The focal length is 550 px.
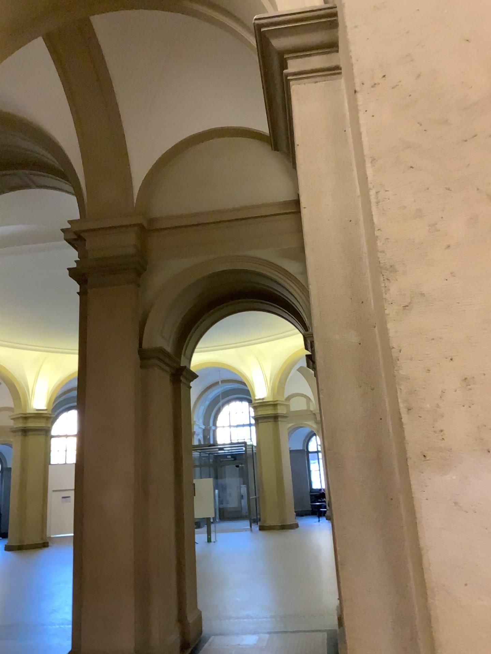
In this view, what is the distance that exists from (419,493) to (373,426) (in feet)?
0.83

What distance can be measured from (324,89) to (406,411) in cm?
111

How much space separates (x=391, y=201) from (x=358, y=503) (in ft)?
2.68

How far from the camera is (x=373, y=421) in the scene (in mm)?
1498

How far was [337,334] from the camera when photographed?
1.58 meters

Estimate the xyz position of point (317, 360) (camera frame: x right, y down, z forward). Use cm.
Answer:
(21, 12, 156)

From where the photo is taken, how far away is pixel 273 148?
2.12m

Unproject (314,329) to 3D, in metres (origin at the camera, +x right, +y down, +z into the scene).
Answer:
(0.21, 0.03, 1.62)

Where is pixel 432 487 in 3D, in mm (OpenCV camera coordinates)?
(436, 391, 1266)

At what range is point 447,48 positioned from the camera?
1.57 meters

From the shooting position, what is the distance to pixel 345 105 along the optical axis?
1734 millimetres

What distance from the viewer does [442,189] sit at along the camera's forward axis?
4.76 ft

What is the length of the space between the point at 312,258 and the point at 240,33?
897 mm

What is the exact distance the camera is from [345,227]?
166 cm

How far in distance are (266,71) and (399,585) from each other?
1.66 m

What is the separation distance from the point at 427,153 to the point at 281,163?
0.75 m

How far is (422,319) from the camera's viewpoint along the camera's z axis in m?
1.37

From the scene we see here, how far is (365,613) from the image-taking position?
4.61 ft
